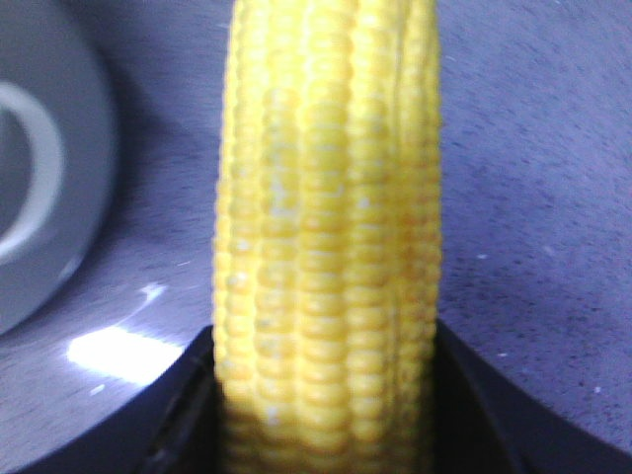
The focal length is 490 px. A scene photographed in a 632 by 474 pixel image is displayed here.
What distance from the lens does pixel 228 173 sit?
8.4 centimetres

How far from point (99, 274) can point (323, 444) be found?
0.251 meters

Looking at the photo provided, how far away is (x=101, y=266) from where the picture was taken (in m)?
0.292

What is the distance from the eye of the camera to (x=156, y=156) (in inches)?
11.82

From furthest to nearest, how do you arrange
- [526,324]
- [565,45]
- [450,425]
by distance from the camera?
[565,45] → [526,324] → [450,425]

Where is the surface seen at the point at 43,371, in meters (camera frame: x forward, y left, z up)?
(0.284, 0.156, -0.085)

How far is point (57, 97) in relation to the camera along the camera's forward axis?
10.69 inches

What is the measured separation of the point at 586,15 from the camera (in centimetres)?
30.3

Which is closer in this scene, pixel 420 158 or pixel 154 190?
pixel 420 158

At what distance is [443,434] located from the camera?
0.069 m

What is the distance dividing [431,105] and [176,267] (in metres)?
0.232

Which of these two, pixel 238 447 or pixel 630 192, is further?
pixel 630 192

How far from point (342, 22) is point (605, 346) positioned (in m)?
0.271

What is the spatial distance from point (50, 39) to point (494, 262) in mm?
286

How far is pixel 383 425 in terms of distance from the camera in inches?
3.09

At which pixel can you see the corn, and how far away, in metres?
[330,228], 0.077 metres

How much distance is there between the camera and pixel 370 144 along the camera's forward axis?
7.9 centimetres

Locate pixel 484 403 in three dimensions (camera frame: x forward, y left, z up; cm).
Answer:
(7.5, -2.6, -2.7)
